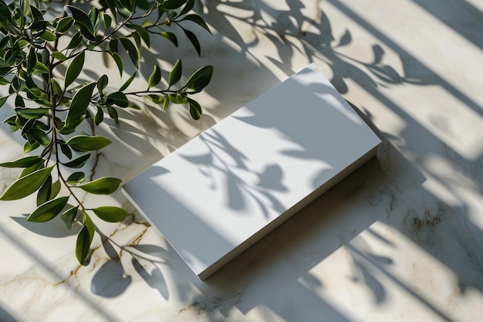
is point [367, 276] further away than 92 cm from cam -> No
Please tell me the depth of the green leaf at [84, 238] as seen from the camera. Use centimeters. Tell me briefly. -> 44.5 cm or so.
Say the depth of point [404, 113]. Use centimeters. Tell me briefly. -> 48.3 cm or so.
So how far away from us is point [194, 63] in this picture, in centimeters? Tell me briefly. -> About 49.4 cm.
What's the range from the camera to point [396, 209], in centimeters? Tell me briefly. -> Roughly 46.9 cm.
